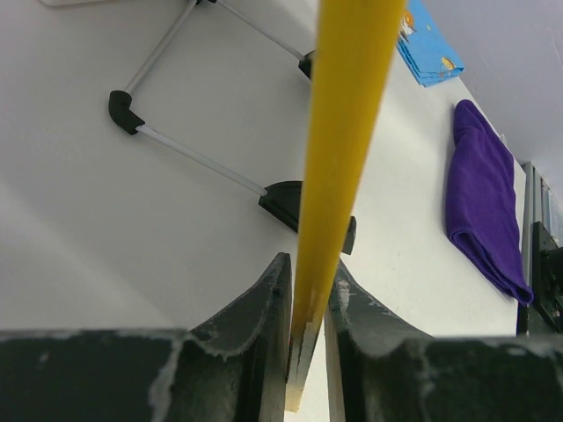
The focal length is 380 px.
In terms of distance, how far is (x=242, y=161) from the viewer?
26.1cm

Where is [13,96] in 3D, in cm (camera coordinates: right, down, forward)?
(-12.8, -5.5, 19.1)

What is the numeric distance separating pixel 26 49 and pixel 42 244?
0.347 ft

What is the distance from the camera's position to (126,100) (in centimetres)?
22.1

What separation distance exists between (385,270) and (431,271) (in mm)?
70

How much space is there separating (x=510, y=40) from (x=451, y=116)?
25.7 centimetres

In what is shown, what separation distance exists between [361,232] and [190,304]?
0.160 meters

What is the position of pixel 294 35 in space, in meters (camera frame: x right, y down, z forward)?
(0.013, -0.171, 0.370)

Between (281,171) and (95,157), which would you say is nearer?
(95,157)

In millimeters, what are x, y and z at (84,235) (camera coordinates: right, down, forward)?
(-91, 11, 183)

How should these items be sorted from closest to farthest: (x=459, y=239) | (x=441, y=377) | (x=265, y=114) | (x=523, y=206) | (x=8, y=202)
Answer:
1. (x=441, y=377)
2. (x=8, y=202)
3. (x=265, y=114)
4. (x=459, y=239)
5. (x=523, y=206)

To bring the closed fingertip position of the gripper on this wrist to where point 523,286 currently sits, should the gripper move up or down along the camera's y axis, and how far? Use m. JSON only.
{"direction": "down", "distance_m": 0.069}

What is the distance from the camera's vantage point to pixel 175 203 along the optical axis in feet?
0.716

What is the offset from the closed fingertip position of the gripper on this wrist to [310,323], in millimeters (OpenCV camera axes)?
(-3, 8, -58)

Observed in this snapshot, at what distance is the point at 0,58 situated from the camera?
0.194 metres

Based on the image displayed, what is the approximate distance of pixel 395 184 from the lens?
1.215 feet

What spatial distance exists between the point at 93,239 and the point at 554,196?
34.72 inches

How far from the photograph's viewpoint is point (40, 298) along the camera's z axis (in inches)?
6.41

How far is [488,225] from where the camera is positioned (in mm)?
432

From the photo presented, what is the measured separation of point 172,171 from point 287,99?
13.6cm

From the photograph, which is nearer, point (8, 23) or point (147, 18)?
point (8, 23)

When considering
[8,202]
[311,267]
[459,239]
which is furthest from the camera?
[459,239]

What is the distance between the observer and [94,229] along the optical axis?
0.187 meters

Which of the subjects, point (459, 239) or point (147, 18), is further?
point (459, 239)

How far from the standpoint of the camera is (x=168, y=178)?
0.222m

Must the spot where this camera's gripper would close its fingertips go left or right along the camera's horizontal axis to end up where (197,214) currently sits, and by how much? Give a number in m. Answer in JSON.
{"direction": "left", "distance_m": 0.058}

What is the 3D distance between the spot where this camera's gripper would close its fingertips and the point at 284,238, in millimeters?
107
